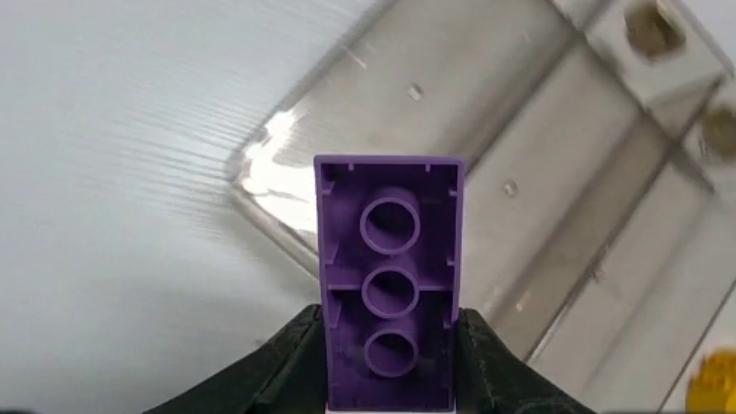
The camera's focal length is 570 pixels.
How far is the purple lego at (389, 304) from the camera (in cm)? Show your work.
Real span ≈ 6.4 cm
Edges: (389, 156), (389, 410)
Span in the image = 410 − 156 = 254 px
Distance from the camera = focal length × real span / span in the image = 570 × 6.4 / 254 = 14.4 cm
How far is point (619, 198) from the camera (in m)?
0.361
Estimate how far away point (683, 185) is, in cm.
38.0
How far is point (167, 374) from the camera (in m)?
0.270
